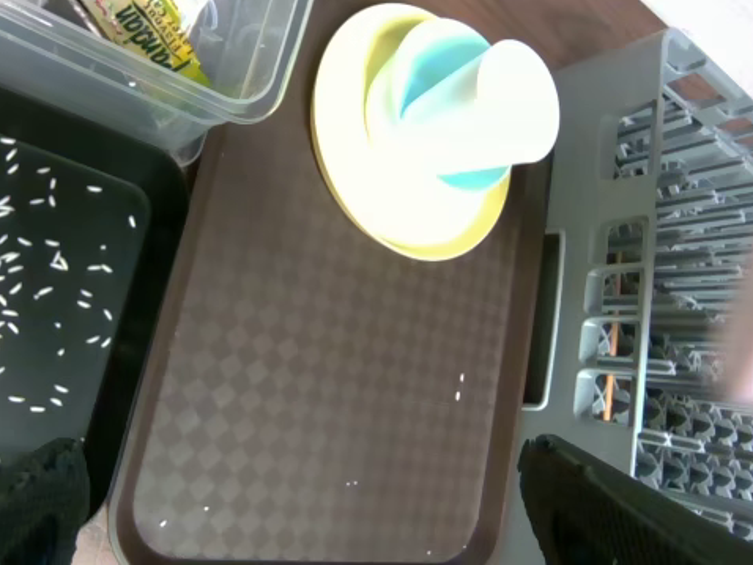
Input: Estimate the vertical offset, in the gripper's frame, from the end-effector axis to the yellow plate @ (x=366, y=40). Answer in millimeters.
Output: up by 68 millimeters
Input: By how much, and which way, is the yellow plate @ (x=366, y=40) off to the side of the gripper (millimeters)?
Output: right by 44 millimeters
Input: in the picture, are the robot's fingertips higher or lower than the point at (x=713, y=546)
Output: higher
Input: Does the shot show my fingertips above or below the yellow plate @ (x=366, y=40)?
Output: below
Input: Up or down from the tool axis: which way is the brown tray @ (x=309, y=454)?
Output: down
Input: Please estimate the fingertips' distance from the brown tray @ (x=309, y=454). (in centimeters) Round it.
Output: approx. 25 centimeters
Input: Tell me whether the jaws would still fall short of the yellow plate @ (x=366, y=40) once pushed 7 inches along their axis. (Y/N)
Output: Y
